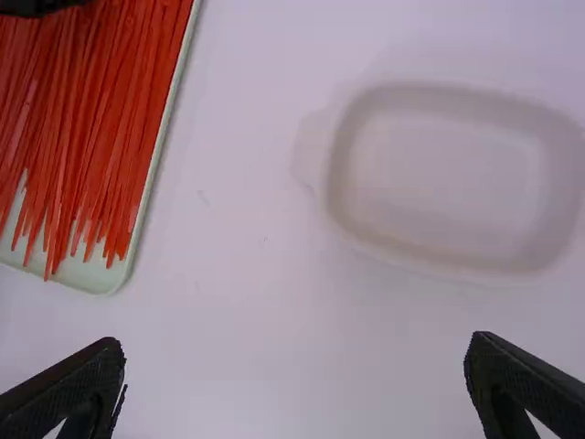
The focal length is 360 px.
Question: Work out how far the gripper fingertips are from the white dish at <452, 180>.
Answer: Approx. 25.3 cm

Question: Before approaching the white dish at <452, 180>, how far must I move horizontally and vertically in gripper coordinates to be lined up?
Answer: Right 13.1 cm, then down 2.5 cm

